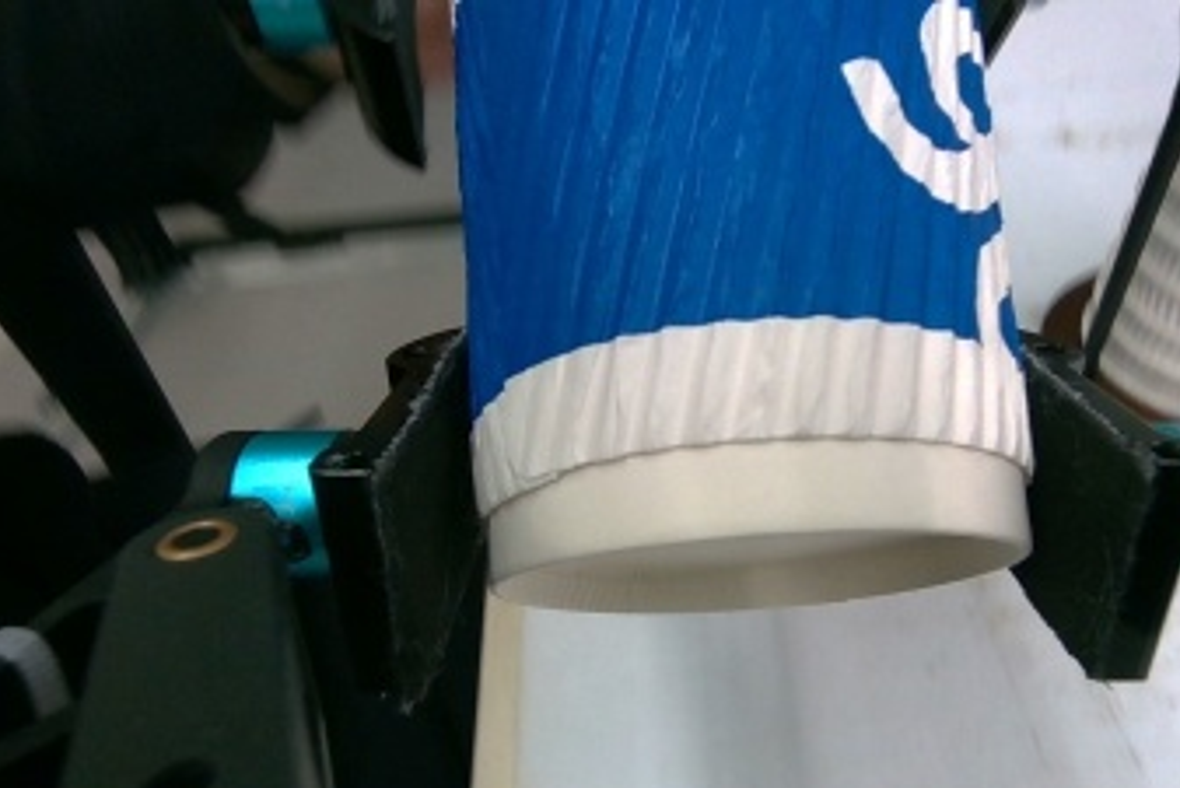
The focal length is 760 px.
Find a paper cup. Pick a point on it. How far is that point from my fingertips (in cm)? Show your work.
Where the fingertips would meet: pixel (725, 463), depth ≈ 11.2 cm
Paper cup: pixel (754, 443), depth ≈ 7.1 cm
Ahead = object depth − fingertip depth = 7.1 − 11.2 = -4.1 cm
Right of the fingertips ≈ -0.1 cm
Down from the fingertips ≈ -0.4 cm
Distance = √(ahead² + right² + down²) = √((-4.1)² + (-0.1)² + (-0.4)²) = 4.1 cm
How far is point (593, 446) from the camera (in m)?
0.074
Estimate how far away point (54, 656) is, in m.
0.069
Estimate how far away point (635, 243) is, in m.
0.074
